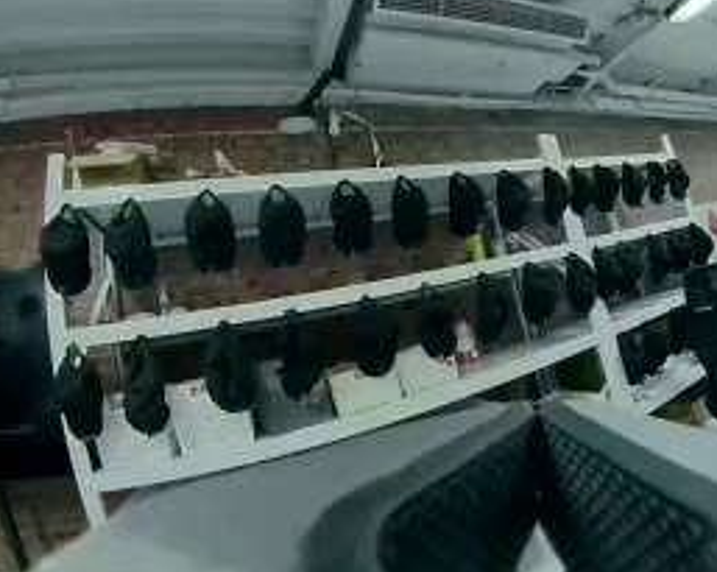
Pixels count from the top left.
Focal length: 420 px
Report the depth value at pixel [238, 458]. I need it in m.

1.352 meters.

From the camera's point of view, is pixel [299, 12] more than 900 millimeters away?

Yes.

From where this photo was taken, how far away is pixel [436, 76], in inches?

82.6 inches.

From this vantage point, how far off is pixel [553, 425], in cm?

9.9 centimeters.

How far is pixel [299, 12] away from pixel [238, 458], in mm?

1948 millimeters.

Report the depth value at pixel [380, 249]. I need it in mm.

2174 millimeters.

